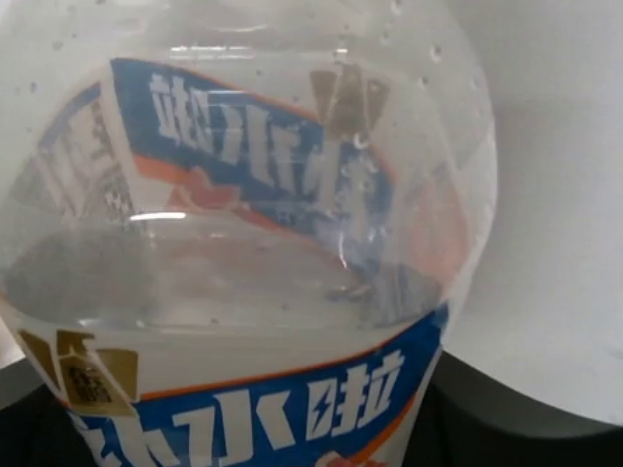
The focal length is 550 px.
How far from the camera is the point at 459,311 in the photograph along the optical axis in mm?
160

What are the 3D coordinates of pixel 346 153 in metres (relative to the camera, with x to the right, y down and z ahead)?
(0.008, -0.018, 0.126)

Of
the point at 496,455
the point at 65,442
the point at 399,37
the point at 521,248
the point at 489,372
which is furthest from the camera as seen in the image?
the point at 489,372

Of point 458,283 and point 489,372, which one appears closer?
point 458,283

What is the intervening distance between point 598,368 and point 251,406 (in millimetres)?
143

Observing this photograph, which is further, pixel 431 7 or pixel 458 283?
pixel 458 283

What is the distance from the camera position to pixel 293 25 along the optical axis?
0.373 feet

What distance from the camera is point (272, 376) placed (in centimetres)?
6.6

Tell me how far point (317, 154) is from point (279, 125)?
11mm

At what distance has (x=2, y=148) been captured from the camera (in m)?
0.135

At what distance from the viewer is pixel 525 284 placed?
15.1 centimetres

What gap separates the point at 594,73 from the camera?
0.364 feet

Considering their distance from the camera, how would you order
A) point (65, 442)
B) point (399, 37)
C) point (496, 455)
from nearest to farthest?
point (496, 455), point (65, 442), point (399, 37)

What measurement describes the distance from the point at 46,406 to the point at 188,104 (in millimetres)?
69

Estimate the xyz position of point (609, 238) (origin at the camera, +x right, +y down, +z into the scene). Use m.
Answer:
(0.073, 0.001, 0.138)

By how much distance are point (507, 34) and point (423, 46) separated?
0.052 feet

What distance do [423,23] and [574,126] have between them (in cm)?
4.0

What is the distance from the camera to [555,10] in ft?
0.340

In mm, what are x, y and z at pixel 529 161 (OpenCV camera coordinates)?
(49, -16, 125)

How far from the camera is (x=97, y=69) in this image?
4.74 inches

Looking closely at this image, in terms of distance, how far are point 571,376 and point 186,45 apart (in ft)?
0.496

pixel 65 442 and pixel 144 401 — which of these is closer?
pixel 144 401

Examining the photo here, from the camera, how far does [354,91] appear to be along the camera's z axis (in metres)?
0.120
